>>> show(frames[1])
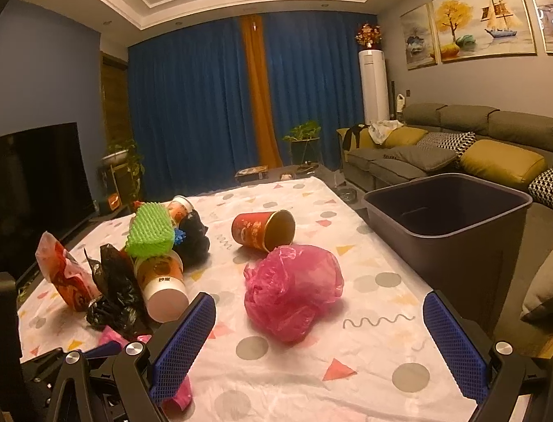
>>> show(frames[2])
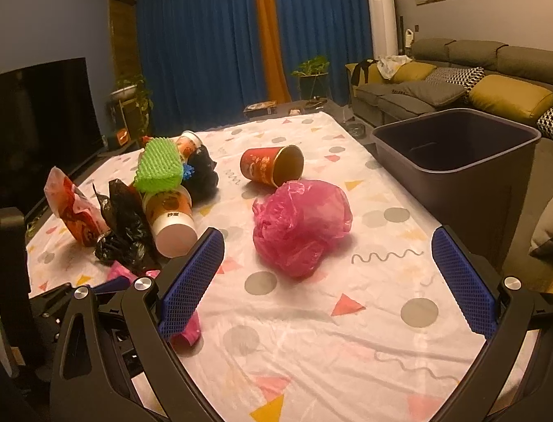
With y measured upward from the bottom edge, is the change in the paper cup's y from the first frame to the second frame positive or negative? positive
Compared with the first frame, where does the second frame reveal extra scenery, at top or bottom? bottom
